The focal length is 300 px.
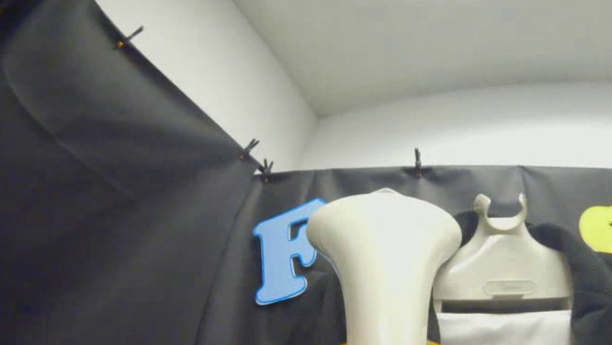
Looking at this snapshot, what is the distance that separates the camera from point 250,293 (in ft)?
2.665

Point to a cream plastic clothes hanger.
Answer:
[502,269]

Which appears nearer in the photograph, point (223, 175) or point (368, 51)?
point (223, 175)

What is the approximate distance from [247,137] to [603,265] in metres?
1.965

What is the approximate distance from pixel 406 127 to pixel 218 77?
52.29 inches

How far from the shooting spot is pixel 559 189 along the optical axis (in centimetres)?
61.7

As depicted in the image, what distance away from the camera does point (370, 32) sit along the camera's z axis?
1951mm

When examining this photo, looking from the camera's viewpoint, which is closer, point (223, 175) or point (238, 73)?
point (223, 175)

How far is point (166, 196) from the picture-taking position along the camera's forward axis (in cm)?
82.7

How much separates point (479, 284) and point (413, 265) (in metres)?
0.139

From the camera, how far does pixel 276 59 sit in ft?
7.900

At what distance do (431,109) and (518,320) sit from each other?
2.032 m

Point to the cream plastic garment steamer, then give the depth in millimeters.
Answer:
[384, 294], 112 millimeters

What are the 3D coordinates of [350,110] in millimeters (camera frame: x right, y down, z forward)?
(360, -624, 2541)

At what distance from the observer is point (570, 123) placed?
1176 mm

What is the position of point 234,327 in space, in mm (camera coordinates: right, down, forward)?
(-237, 481, 724)

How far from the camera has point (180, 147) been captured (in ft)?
3.013

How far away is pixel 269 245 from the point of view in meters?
0.898

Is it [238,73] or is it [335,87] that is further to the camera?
[335,87]
